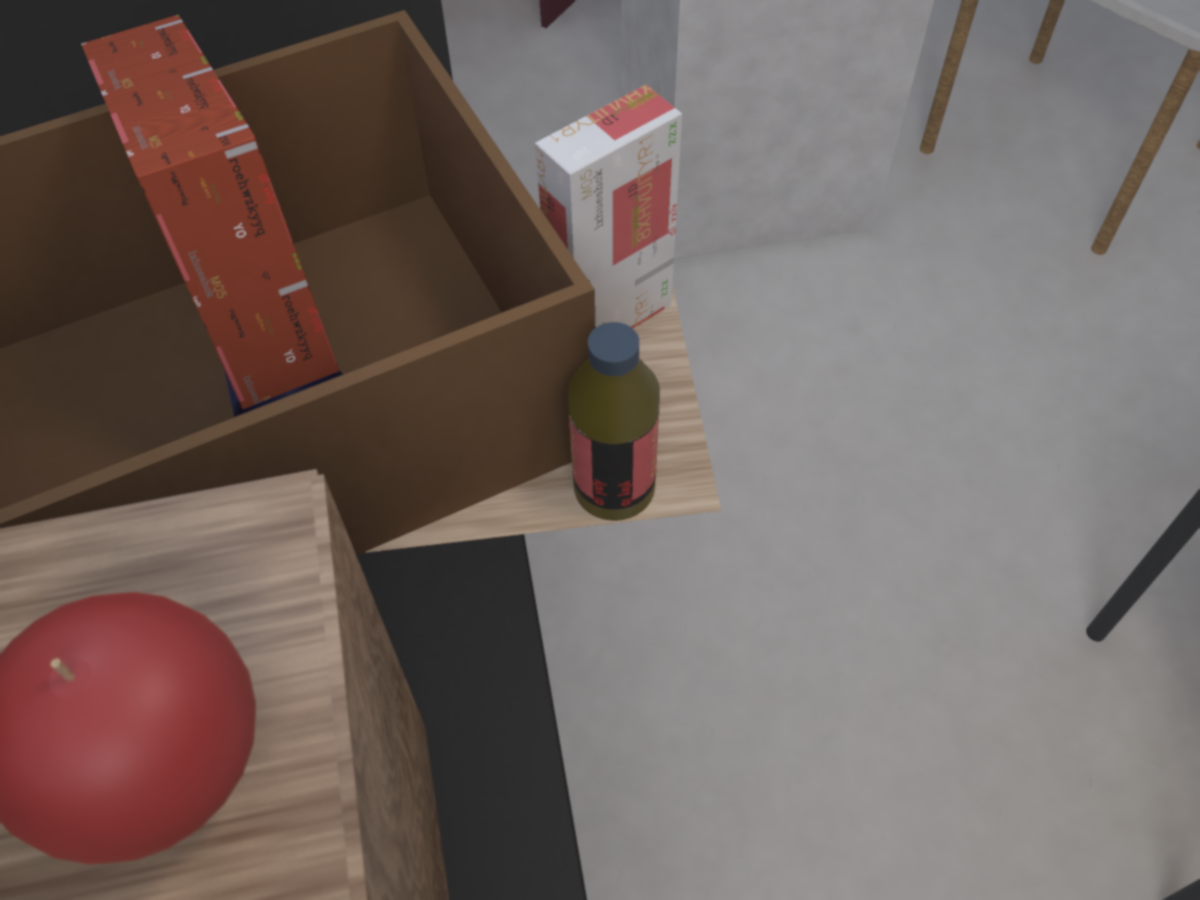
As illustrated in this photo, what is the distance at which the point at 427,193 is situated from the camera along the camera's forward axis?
3.089 ft

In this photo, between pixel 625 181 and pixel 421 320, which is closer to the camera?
pixel 625 181

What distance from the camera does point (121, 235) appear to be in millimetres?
833

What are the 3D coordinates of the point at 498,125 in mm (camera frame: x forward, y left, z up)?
(2264, 203, 648)

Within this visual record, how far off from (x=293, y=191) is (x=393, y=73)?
0.12m

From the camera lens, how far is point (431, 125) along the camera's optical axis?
2.751 ft

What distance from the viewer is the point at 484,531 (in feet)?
2.52

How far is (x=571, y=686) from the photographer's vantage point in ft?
5.27

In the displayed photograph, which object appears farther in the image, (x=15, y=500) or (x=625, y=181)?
(x=15, y=500)

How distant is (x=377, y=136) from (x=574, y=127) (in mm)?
225

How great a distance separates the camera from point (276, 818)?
0.38 meters

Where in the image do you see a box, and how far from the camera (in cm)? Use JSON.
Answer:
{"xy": [617, 201], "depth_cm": 74.2}

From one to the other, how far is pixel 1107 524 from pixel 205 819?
1.66 meters

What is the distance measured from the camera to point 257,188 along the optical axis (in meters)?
0.62

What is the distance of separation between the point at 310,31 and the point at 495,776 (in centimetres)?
84.9

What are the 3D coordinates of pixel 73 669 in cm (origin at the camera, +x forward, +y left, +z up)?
(32.7, 15.2, -6.3)

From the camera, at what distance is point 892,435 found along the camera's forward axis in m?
1.84

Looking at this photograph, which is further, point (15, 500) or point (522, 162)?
point (522, 162)
